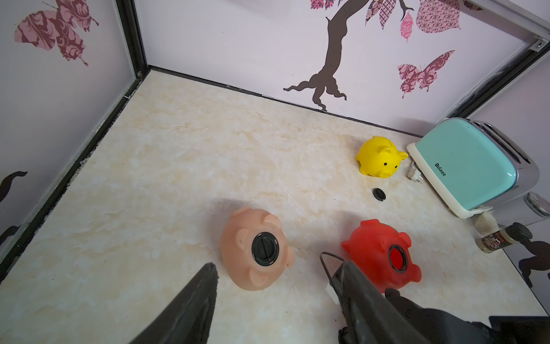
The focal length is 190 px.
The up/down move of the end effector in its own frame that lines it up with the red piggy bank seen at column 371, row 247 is 19.4 cm down.
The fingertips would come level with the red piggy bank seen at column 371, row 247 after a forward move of 18.6 cm.
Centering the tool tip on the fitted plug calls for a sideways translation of 1.8 cm to the left.
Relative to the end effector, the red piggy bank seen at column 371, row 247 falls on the right.
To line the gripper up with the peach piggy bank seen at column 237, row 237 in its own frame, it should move 5.4 cm to the left and 11.6 cm down.
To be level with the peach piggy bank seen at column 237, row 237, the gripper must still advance 13.3 cm.
